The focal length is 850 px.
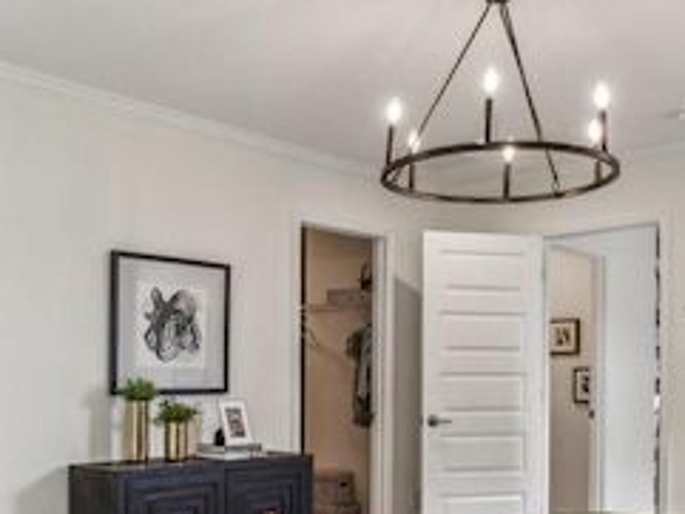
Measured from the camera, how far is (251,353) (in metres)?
4.46

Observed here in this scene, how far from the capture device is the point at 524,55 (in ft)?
11.3

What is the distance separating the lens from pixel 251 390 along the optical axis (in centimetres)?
442

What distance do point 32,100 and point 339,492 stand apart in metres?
3.37

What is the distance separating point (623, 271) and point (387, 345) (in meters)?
2.10

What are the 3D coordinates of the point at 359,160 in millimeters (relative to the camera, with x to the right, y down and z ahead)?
(108, -531, 5034)

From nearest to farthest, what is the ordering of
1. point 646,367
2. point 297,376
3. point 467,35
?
1. point 467,35
2. point 297,376
3. point 646,367

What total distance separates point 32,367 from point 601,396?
13.3 feet

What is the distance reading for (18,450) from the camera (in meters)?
3.53

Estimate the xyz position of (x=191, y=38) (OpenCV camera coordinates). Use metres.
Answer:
(-0.55, -0.79, 3.34)

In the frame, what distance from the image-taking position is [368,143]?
15.4 feet

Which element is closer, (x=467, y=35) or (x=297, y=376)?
(x=467, y=35)

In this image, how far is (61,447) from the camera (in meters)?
3.66

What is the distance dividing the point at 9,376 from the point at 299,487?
1359mm

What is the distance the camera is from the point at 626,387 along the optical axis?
608 cm

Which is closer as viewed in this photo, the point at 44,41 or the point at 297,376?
the point at 44,41

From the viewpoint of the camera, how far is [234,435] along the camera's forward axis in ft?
13.2

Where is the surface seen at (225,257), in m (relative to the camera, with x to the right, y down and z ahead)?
(-0.59, 0.02, 4.39)

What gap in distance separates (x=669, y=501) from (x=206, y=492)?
250 cm

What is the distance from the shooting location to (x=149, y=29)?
10.7 ft

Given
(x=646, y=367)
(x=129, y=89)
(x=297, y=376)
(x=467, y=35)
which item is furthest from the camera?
(x=646, y=367)

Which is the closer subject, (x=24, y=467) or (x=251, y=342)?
(x=24, y=467)

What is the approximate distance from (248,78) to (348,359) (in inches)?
111
